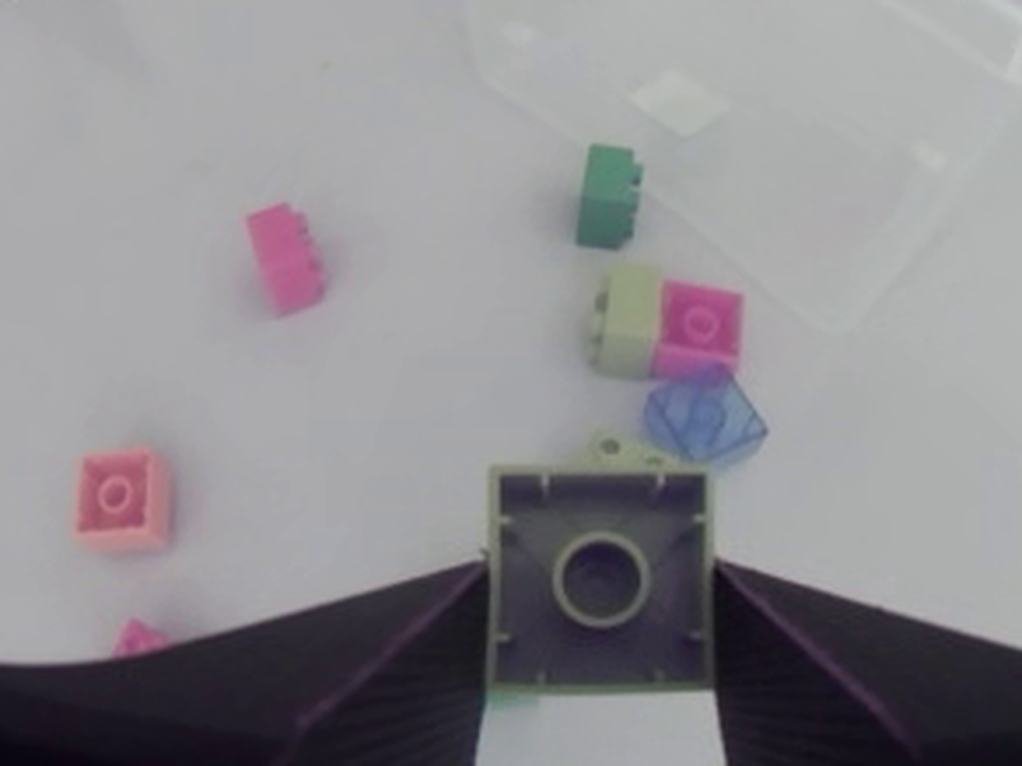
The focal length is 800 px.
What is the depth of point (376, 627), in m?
0.07
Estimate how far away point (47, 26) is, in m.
0.40
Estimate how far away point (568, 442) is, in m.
0.29
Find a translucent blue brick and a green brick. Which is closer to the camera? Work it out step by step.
Translucent blue brick: at (701, 421), depth ~ 27.5 cm
Green brick: at (614, 197), depth ~ 31.3 cm
Comparison: 27.5 < 31.3
Closer: translucent blue brick
